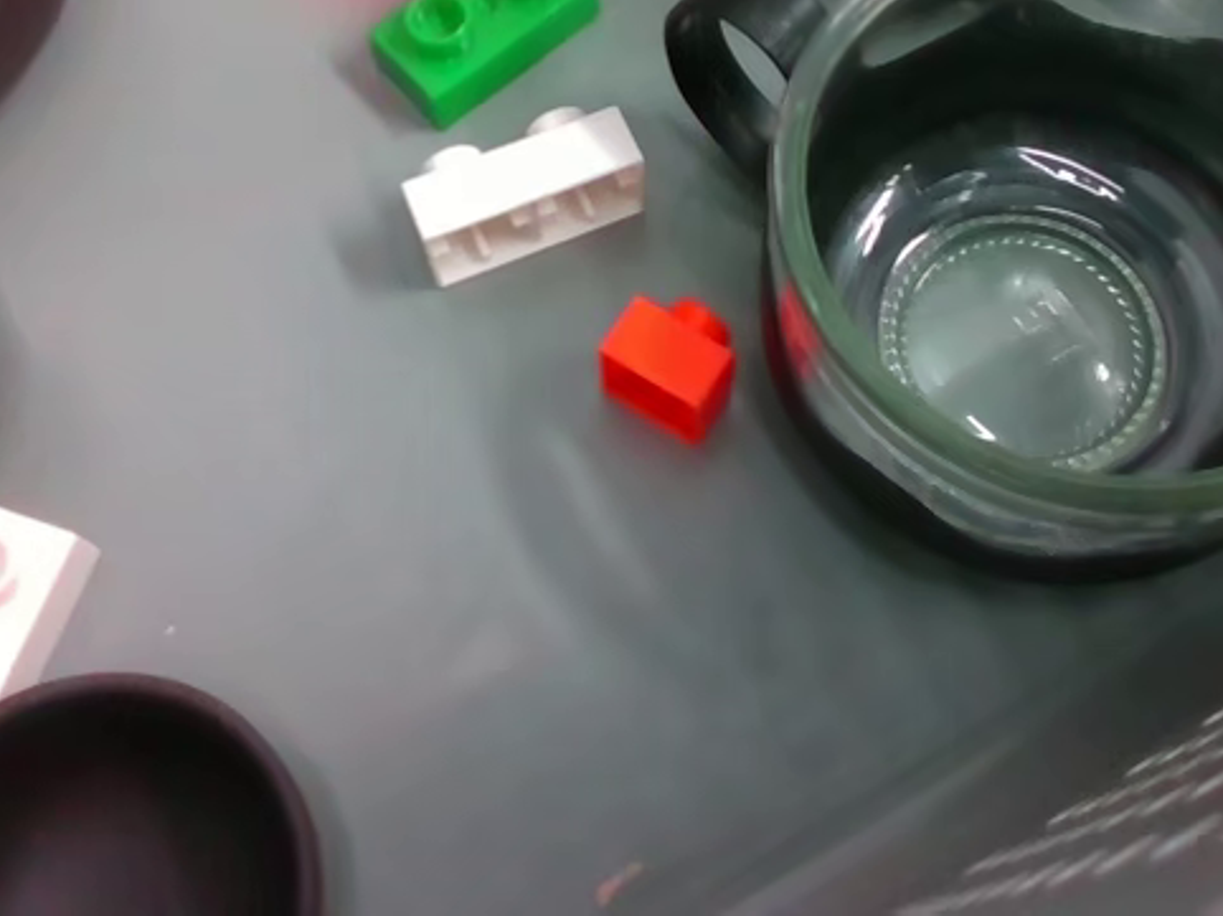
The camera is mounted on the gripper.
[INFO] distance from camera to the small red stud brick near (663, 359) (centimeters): 20.1
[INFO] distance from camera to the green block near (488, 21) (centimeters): 22.6
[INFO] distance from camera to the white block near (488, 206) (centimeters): 21.0
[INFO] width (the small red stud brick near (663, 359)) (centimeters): 1.7
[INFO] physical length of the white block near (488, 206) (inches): 1.2
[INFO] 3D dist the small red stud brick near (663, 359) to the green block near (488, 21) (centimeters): 6.1
